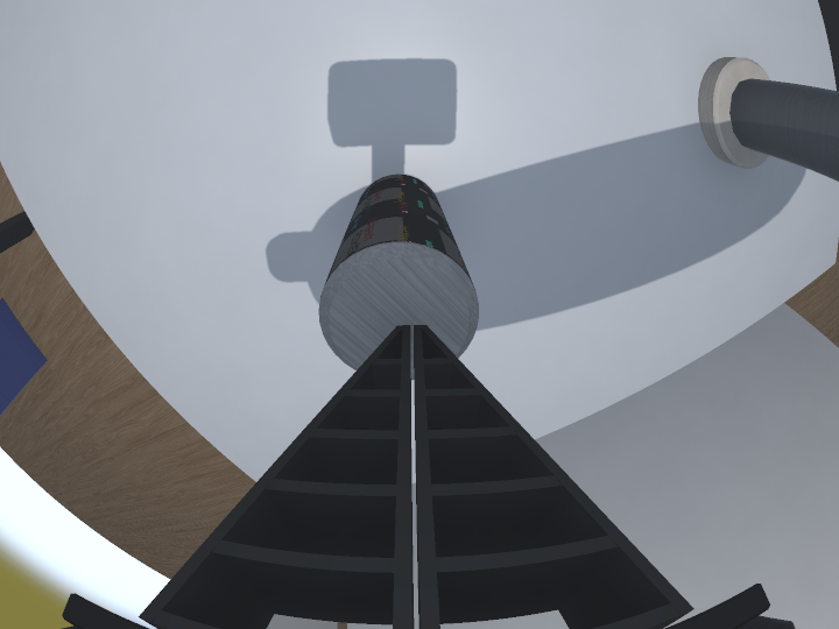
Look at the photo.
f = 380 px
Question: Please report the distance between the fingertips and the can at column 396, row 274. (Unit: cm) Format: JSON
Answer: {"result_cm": 2.3}

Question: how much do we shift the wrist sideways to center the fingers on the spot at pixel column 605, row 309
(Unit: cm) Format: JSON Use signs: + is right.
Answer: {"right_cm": 15.6}

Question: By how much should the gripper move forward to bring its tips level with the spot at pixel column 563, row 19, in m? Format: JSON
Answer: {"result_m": 0.138}

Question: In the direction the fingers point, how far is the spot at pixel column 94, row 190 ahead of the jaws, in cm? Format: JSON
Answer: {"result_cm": 13.0}

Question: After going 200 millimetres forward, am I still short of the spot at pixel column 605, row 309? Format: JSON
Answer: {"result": false}

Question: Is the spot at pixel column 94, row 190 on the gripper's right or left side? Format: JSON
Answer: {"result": "left"}

